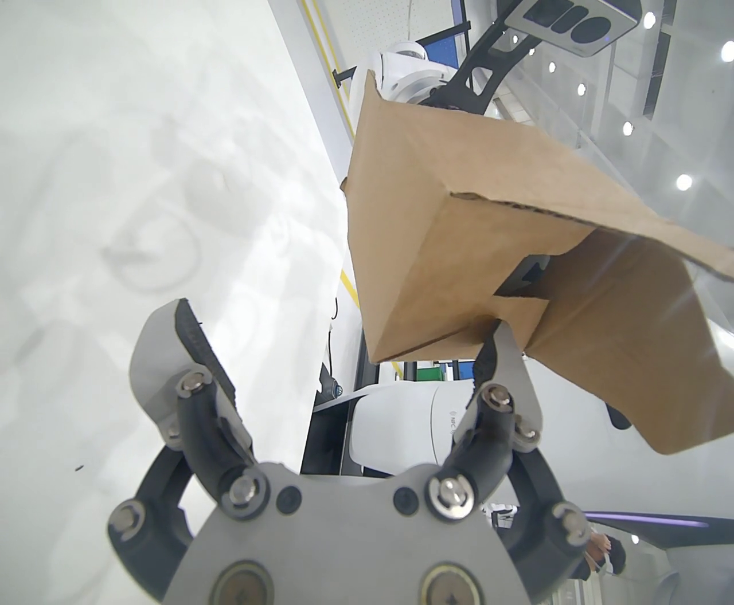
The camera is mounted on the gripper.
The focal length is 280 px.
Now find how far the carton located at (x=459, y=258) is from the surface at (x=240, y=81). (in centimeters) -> 41.0 cm
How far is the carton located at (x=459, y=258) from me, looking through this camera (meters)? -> 0.083 m
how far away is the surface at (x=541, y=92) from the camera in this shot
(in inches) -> 181.5 in
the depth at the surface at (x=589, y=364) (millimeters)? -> 99 mm
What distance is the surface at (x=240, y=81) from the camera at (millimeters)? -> 334 mm
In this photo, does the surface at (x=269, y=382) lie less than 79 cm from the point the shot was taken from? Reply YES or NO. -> YES
